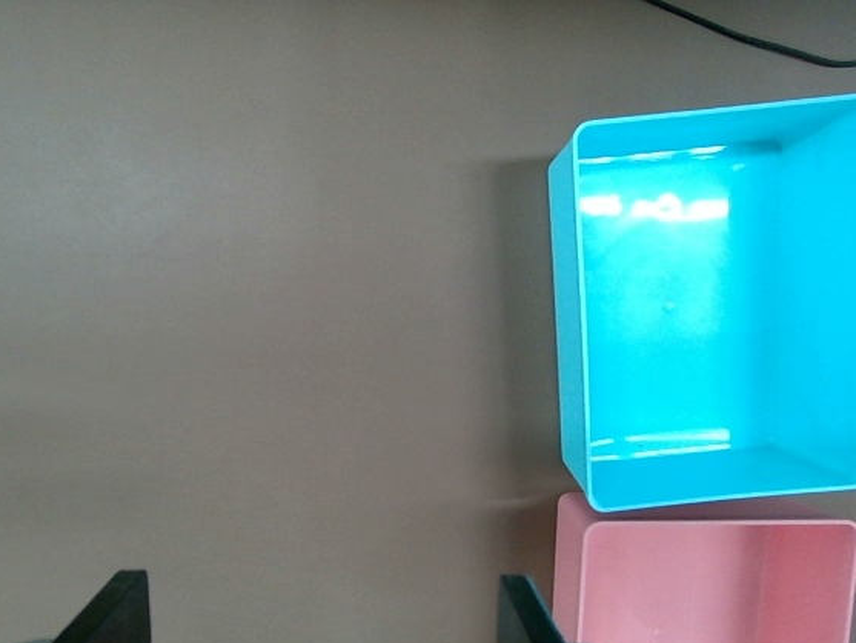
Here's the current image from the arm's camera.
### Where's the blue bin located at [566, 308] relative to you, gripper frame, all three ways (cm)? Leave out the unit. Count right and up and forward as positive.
(19.1, 7.3, 37.4)

